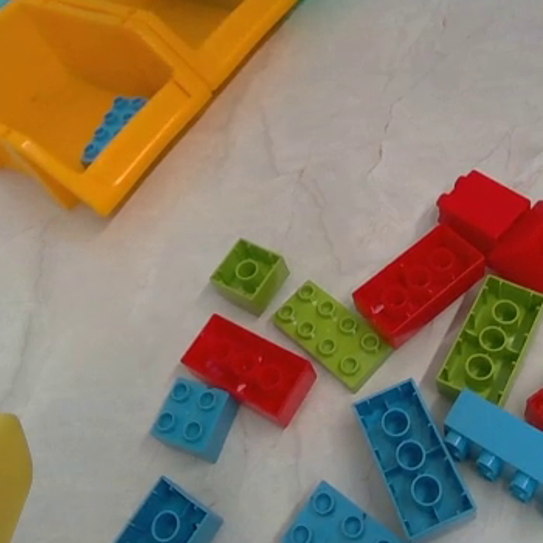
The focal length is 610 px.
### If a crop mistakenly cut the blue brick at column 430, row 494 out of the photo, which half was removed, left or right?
Right.

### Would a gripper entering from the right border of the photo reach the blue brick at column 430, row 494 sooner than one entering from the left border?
Yes.

